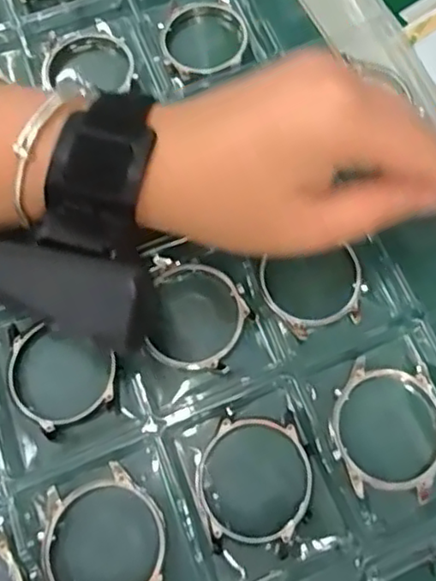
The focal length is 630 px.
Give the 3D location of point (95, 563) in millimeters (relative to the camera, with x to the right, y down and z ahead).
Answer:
(-47, 104, 267)

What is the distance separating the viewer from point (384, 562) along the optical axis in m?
0.26

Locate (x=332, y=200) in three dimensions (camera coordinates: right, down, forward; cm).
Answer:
(4.1, -3.3, 22.3)

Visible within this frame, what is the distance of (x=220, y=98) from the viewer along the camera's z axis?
0.751 feet

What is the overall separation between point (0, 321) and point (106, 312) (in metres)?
0.08

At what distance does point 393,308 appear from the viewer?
283mm

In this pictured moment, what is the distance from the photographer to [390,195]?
225 mm

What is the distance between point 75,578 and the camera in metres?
0.27

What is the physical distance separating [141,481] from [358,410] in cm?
9.4

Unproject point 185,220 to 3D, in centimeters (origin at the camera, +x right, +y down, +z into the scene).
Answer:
(-1.1, -2.7, 22.8)

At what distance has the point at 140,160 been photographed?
22.6 cm

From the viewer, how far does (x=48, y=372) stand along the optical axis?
288 mm

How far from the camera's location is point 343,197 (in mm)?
224

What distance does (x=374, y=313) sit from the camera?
0.928ft
